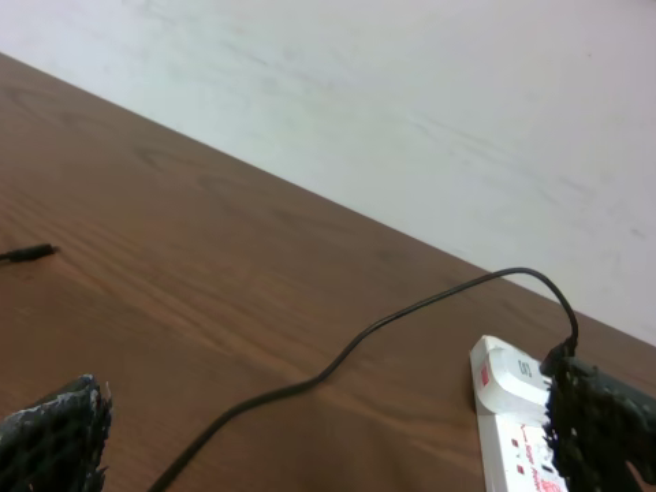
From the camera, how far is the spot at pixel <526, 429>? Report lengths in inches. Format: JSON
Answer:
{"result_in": 13.1}
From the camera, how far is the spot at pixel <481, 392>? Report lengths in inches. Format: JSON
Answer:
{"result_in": 13.7}
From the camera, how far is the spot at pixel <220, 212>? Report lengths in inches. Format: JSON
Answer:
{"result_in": 19.5}
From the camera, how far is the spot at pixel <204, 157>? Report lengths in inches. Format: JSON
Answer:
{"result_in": 23.7}
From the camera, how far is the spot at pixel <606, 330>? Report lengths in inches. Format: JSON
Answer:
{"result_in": 24.0}
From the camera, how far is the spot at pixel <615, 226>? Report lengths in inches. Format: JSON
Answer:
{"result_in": 22.4}
